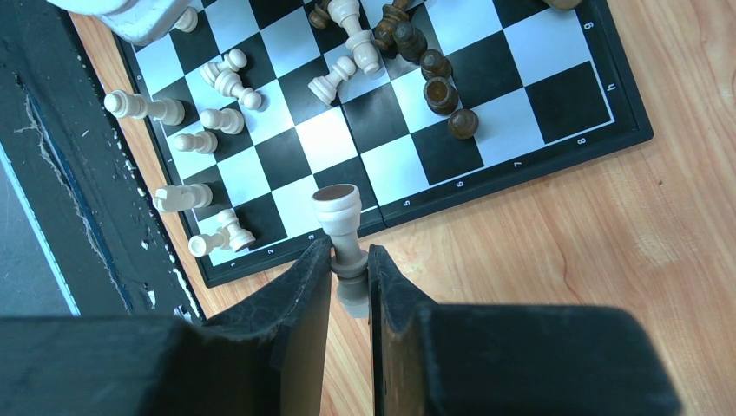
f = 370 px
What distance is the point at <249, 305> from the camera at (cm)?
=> 8.3 centimeters
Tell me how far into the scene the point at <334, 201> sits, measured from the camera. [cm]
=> 13.0 centimeters
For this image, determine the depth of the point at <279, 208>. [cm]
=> 24.0 centimeters
